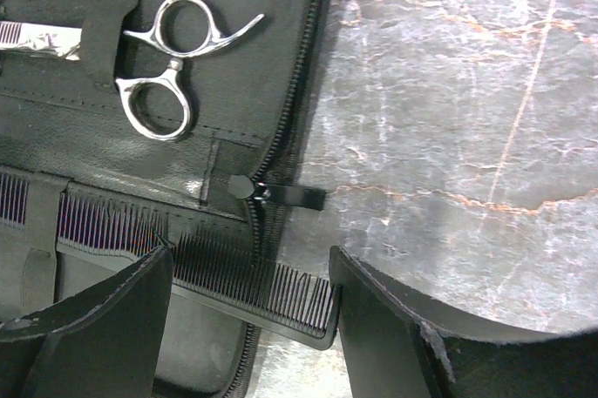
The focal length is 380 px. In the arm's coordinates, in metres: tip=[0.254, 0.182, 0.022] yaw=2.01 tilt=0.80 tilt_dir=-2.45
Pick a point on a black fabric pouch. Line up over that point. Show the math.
Black fabric pouch: pixel (30, 180)
Where the gripper would land: (253, 251)
Gap right in the picture: about -0.104 m
Gap up in the picture: about 0.028 m
Picture right, in the arm's axes = (cos(yaw), sin(yaw)) = (cos(2.01), sin(2.01)) = (-0.425, 0.905)
Picture up, in the arm's axes = (-sin(yaw), cos(yaw)) = (-0.905, -0.425)
Move = gap right * picture right + gap up * picture up = -0.104 * (-0.425, 0.905) + 0.028 * (-0.905, -0.425) = (0.019, -0.106) m
Target = tip + move = (0.254, 0.182) + (0.019, -0.106) = (0.273, 0.076) m
Distance to move = sqrt(0.019^2 + (-0.106)^2) = 0.108 m
Lined up before moving (within 0.02 m)? 0.108 >= 0.02, so no
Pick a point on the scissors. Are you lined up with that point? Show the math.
Scissors: pixel (36, 39)
Where the gripper would land: (253, 251)
Gap right in the picture: about -0.093 m
Gap up in the picture: about 0.089 m
Picture right, in the arm's axes = (cos(yaw), sin(yaw)) = (cos(2.01), sin(2.01)) = (-0.425, 0.905)
Picture up, in the arm's axes = (-sin(yaw), cos(yaw)) = (-0.905, -0.425)
Move = gap right * picture right + gap up * picture up = -0.093 * (-0.425, 0.905) + 0.089 * (-0.905, -0.425) = (-0.041, -0.122) m
Target = tip + move = (0.254, 0.182) + (-0.041, -0.122) = (0.213, 0.060) m
Distance to move = sqrt((-0.041)^2 + (-0.122)^2) = 0.129 m
Lined up (within 0.02 m)? 0.129 >= 0.02, so no
